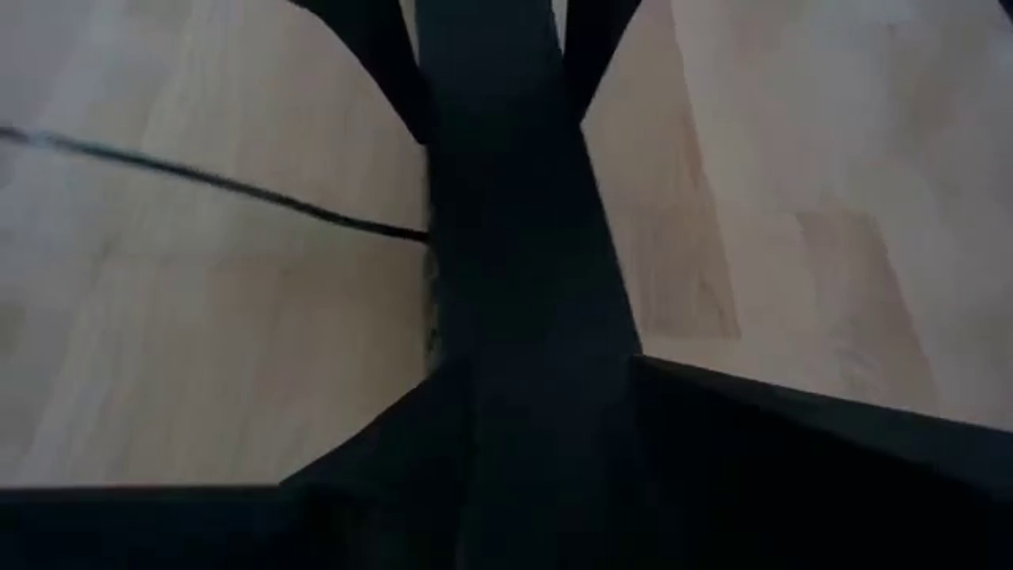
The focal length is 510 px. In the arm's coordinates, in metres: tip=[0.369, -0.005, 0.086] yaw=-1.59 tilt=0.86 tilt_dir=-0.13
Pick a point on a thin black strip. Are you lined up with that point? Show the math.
Thin black strip: pixel (37, 140)
Going straight down, the gripper lands at: (510, 454)
Offset right in the picture ≈ -0.198 m
Offset up in the picture ≈ 0.118 m
Picture right, in the arm's axes = (cos(yaw), sin(yaw)) = (cos(-1.59), sin(-1.59)) = (-0.019, -1.000)
Picture up, in the arm's axes = (-sin(yaw), cos(yaw)) = (1.000, -0.019)
Move = offset right * picture right + offset up * picture up = -0.198 * (-0.019, -1.000) + 0.118 * (1.000, -0.019) = (0.122, 0.196) m
Goal = tip + move = (0.369, -0.005) + (0.122, 0.196) = (0.491, 0.191) m
Distance to move = sqrt(0.122^2 + 0.196^2) = 0.231 m
Lined up (within 0.02 m)? 0.231 >= 0.02, so no
